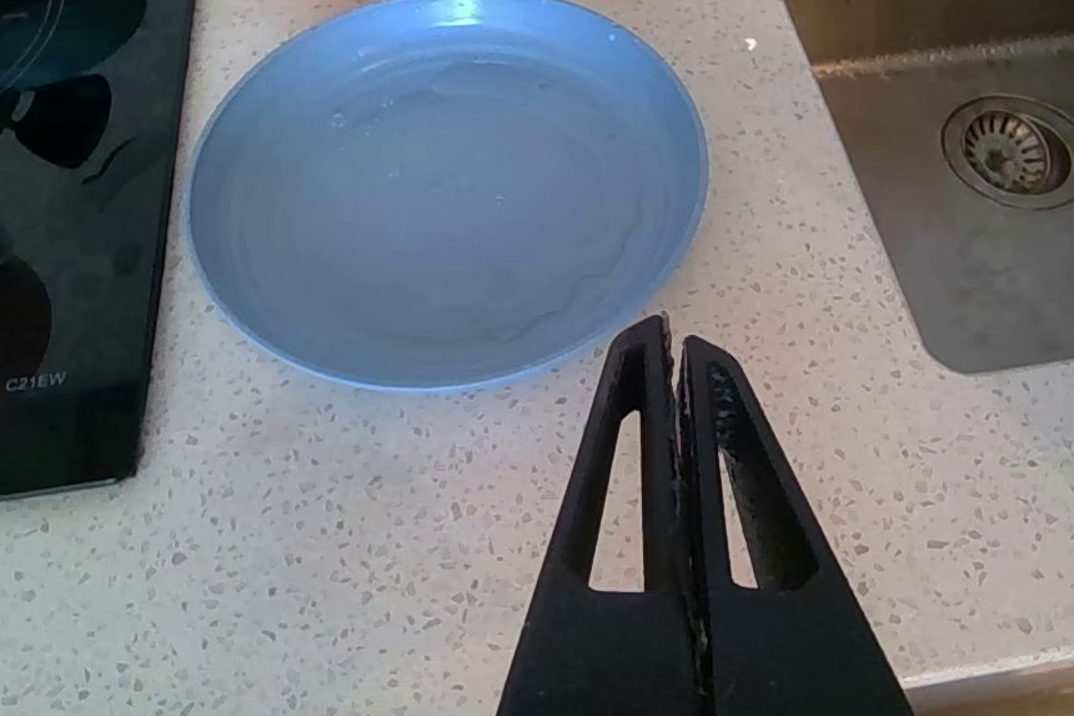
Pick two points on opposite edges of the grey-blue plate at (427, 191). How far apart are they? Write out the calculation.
Real span: about 21.1 cm
Edge pixels: (185, 204), (706, 178)
Span in the image = sqrt((706 - 185)^2 + (204 - 178)^2) = 522 px
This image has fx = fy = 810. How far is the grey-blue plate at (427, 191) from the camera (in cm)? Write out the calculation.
Depth = focal length * real span / span in the image = 810 * 21.1 / 522 = 32.7 cm
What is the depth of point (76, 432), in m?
0.30
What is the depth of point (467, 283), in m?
0.34
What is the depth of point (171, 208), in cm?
36.0
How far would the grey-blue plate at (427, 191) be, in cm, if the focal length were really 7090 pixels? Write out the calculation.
Depth = focal length * real span / span in the image = 7090 * 21.1 / 522 = 286.6 cm
